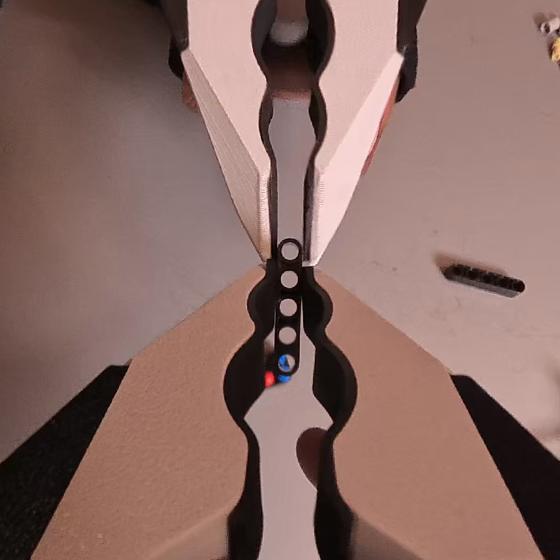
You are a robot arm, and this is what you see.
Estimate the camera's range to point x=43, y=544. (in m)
0.064 metres
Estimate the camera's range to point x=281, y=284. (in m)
0.140 metres
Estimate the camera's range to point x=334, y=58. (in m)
0.153 metres
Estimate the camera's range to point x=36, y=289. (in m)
0.251 metres
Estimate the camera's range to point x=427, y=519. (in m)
0.066 metres
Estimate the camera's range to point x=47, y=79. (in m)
0.291 metres
